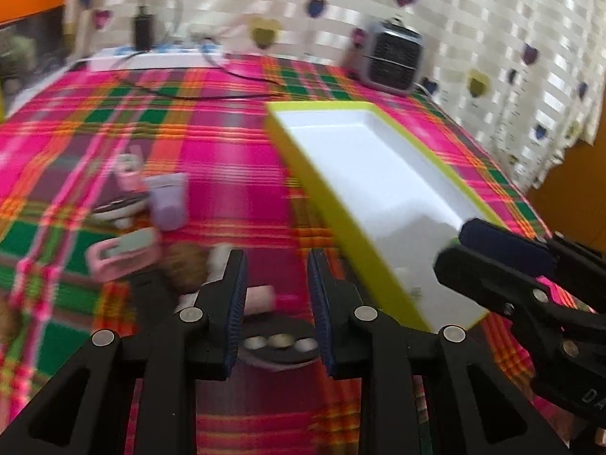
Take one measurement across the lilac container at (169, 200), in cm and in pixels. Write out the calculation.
Actual size ≈ 2.9 cm
Edges: (148, 205), (188, 199)
Size in pixels = sqrt((188 - 148)^2 + (205 - 199)^2) = 40 px
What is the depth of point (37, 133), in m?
0.270
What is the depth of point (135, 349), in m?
0.066
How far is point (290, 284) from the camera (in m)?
0.186
